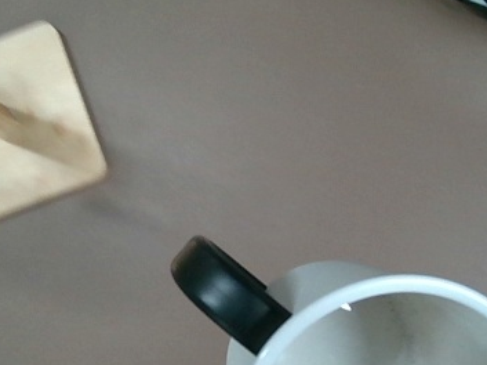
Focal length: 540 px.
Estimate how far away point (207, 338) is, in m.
0.522
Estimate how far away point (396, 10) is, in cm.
52.8
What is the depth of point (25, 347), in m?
0.522
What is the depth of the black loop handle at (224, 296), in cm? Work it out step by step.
Physical span: about 1.7 cm
Edges: (207, 316), (246, 271)
Span in the image = sqrt((246 - 207)^2 + (316 - 271)^2) = 60 px
Distance = focal length * physical span / span in the image = 540 * 1.7 / 60 = 15.3 cm
